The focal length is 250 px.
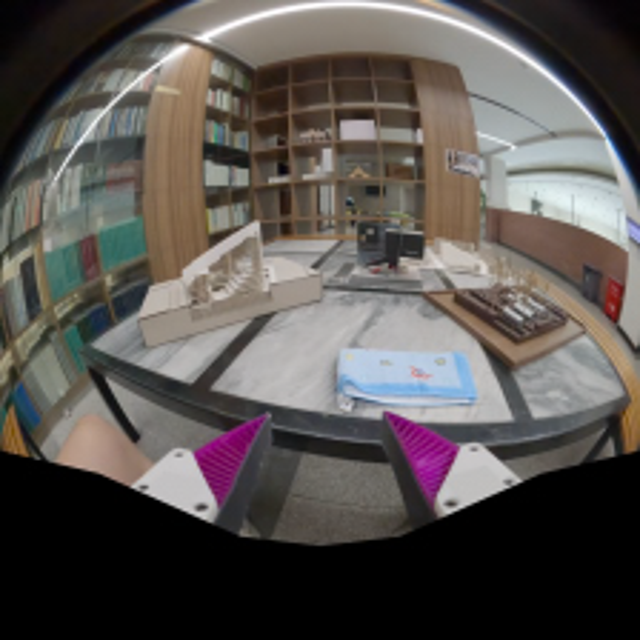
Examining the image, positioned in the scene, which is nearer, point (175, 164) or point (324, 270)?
point (324, 270)

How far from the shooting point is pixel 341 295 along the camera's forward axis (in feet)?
2.67

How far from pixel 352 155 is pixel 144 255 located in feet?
9.99

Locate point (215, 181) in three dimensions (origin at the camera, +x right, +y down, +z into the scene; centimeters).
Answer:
(-109.2, -143.8, 215.1)

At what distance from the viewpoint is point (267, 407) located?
14.84 inches

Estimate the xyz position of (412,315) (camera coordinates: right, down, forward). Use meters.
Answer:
(0.256, -0.010, 0.661)

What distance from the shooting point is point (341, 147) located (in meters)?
2.65

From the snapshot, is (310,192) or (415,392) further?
(310,192)

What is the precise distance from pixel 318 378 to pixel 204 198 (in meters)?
2.28

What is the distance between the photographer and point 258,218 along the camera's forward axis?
3.16 metres

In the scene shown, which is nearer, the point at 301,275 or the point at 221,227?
the point at 301,275

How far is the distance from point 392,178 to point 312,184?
1051 millimetres

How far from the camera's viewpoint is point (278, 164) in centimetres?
350.0

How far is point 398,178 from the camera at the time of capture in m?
2.76

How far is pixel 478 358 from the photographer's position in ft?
1.51

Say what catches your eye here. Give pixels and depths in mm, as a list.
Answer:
- brown model board (515, 310): 568 mm
- grey table (287, 358): 501 mm

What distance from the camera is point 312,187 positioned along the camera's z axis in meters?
3.21

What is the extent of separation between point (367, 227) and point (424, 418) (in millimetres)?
893
